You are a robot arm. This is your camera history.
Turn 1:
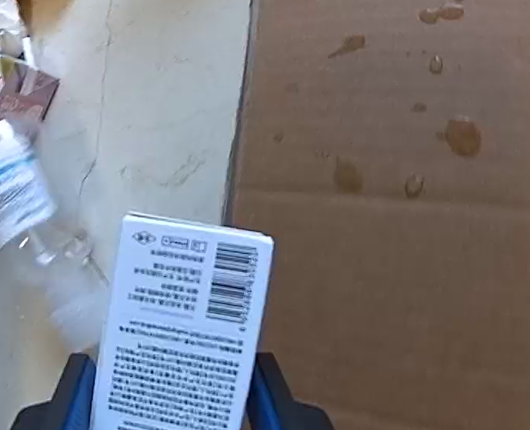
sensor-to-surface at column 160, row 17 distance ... 0.25 meters
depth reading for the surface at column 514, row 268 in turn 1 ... 0.15 meters
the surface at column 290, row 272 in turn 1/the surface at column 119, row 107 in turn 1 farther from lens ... The surface at column 119, row 107 in turn 1
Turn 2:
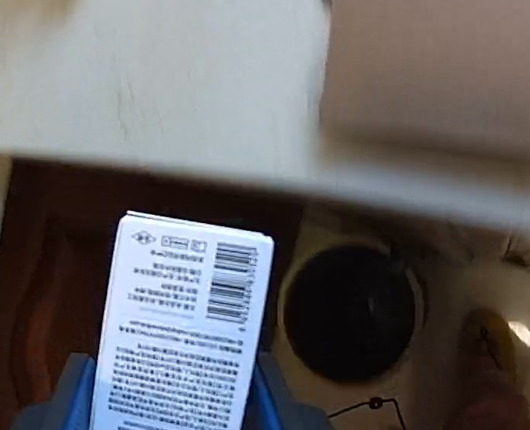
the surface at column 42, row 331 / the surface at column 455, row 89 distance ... 0.47 meters
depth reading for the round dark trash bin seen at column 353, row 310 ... 0.86 meters
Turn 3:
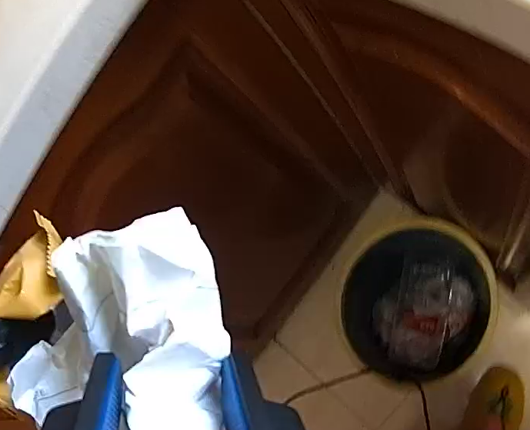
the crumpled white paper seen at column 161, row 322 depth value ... 0.11 meters
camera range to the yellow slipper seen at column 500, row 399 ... 0.68 meters
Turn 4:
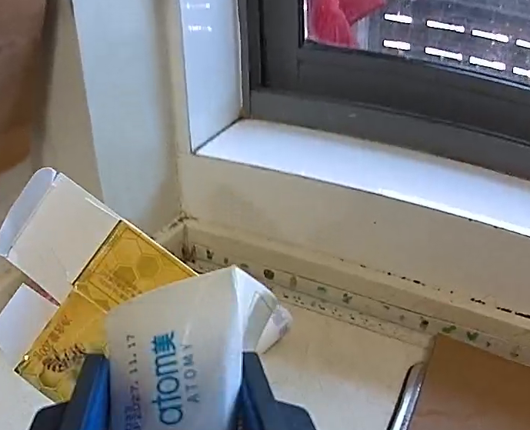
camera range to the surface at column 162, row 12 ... 0.37 meters
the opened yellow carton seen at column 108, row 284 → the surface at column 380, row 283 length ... 0.27 meters
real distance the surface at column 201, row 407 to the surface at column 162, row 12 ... 0.36 meters
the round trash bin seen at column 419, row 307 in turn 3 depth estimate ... 0.74 meters
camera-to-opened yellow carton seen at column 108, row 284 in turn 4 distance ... 0.19 meters
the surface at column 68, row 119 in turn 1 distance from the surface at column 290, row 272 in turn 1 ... 0.18 meters
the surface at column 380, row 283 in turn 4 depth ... 0.40 meters
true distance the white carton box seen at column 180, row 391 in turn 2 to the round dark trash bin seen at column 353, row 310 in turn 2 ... 0.80 meters
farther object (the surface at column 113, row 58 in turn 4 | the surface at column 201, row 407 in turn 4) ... The surface at column 113, row 58 in turn 4
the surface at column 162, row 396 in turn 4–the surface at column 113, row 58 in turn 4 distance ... 0.30 meters
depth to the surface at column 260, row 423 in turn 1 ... 0.10 meters
